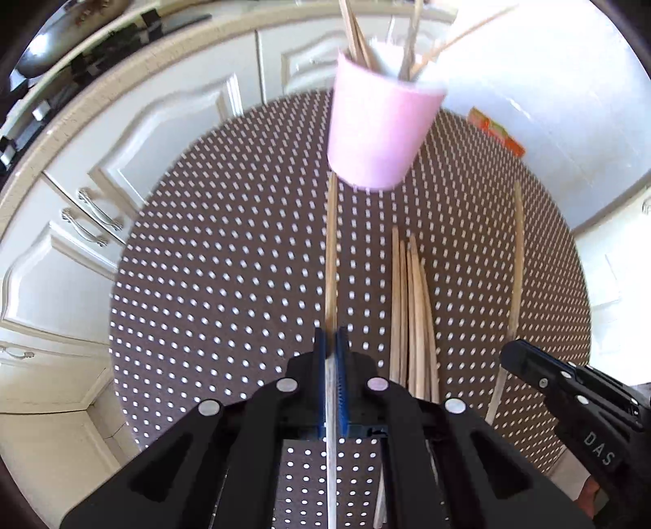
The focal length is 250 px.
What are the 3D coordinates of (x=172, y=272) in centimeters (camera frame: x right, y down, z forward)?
(-13.3, -0.1, 18.6)

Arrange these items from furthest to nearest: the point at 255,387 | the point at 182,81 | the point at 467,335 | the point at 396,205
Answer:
the point at 182,81 → the point at 396,205 → the point at 467,335 → the point at 255,387

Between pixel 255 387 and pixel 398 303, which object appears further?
pixel 398 303

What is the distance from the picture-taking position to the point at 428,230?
21.8cm

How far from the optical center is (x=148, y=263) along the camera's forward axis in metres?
0.186

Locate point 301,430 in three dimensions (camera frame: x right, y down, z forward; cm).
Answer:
(-0.8, 4.6, 6.2)

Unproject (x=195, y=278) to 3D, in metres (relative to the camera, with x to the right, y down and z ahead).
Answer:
(-0.109, 0.004, 0.187)

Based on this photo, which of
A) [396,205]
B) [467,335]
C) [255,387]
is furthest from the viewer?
[396,205]

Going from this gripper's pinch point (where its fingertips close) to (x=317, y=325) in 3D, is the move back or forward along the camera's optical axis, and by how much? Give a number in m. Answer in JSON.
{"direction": "forward", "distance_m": 0.055}

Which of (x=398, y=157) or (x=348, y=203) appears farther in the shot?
(x=348, y=203)

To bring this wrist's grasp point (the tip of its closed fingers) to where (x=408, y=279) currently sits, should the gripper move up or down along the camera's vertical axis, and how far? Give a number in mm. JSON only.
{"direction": "up", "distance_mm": 30}

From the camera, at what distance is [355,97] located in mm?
140

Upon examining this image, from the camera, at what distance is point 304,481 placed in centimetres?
14.3

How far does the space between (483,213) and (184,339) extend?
0.316 m

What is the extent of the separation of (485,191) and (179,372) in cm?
36.3

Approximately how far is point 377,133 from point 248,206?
12.6 cm

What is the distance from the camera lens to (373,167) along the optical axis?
7.70 inches

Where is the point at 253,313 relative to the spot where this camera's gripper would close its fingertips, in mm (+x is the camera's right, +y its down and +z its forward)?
(-56, -4, 54)

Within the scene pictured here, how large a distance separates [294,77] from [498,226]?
1.655 feet

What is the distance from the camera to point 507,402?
16.7cm

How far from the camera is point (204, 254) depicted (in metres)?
0.194

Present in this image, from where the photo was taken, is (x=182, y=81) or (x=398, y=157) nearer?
(x=398, y=157)

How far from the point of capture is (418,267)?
0.197 m

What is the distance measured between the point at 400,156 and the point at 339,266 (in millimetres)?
105

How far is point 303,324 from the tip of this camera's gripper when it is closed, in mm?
56

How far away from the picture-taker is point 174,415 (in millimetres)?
149

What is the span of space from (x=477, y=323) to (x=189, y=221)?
0.277 m
